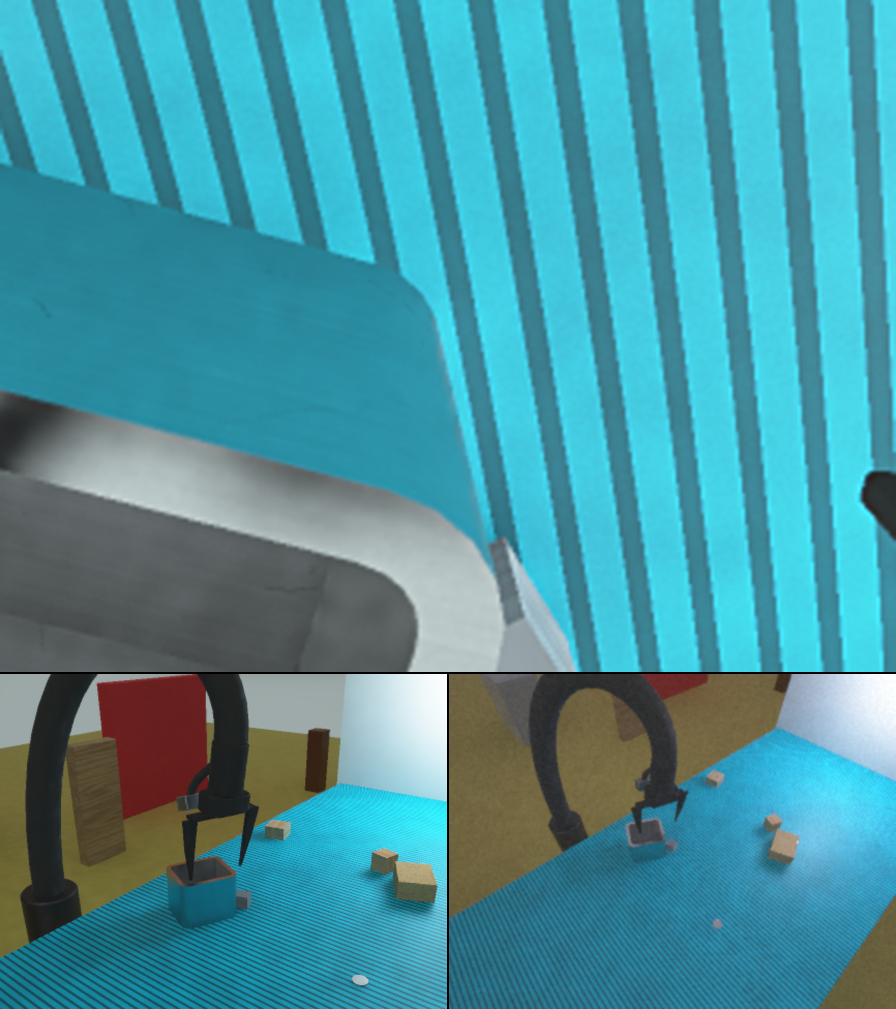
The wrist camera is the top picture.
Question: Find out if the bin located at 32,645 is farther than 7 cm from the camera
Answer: Yes

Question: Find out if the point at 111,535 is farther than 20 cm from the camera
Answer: No

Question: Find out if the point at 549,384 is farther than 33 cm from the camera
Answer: No

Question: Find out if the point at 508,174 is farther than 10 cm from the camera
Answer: Yes

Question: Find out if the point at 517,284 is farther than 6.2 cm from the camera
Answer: Yes

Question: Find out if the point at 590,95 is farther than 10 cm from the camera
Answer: Yes

